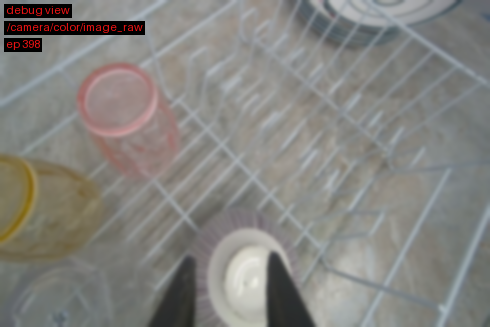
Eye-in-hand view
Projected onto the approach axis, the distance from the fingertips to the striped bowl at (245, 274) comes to 5.7 centimeters.
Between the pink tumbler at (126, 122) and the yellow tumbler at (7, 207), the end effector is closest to the pink tumbler.
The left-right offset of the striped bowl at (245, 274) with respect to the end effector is 1.6 centimeters to the right.
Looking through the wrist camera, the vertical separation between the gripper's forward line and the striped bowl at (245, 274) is 8.7 centimeters down.
